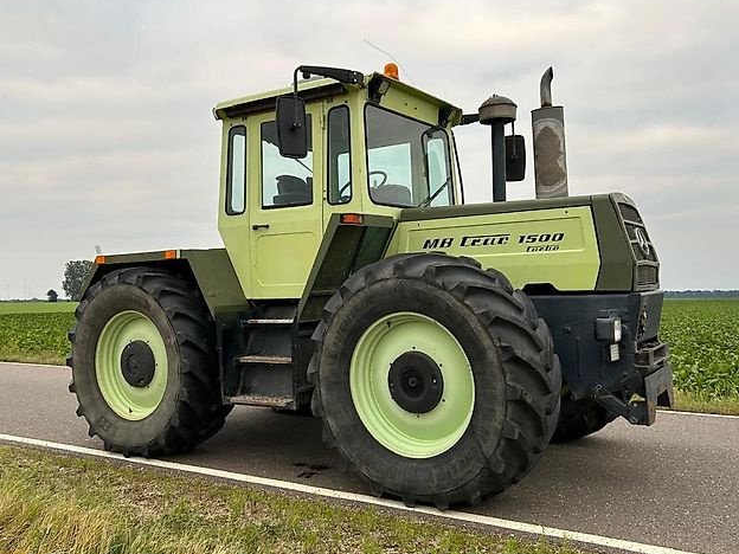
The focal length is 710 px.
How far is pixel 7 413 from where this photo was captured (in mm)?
7535

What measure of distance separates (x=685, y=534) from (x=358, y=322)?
219 centimetres

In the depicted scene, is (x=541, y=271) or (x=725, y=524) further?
(x=541, y=271)

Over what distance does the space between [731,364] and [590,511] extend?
7.41m

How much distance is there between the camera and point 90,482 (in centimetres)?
483

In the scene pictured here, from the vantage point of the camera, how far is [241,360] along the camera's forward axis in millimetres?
5373

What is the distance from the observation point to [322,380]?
15.3ft

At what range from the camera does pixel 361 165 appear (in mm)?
5233

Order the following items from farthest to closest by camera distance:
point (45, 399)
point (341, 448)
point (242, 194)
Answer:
point (45, 399) > point (242, 194) > point (341, 448)

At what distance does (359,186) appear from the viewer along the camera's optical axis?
5.22 meters

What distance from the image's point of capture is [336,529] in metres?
3.81

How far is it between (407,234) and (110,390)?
292 cm

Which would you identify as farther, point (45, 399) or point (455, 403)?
point (45, 399)

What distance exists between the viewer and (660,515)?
4152mm

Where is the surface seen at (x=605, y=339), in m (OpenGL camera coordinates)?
(1.44, -0.38, -4.36)

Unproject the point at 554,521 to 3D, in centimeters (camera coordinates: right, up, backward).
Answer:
(106, -139, -408)

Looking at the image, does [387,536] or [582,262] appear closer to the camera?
[387,536]

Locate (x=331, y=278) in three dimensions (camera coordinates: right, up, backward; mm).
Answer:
(-284, -13, -5255)

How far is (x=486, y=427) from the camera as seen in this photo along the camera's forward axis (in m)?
4.05

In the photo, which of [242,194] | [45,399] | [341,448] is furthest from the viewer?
[45,399]

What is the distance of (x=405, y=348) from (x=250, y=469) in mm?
1643

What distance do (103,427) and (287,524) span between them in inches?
109

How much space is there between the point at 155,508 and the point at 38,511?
1.01 metres
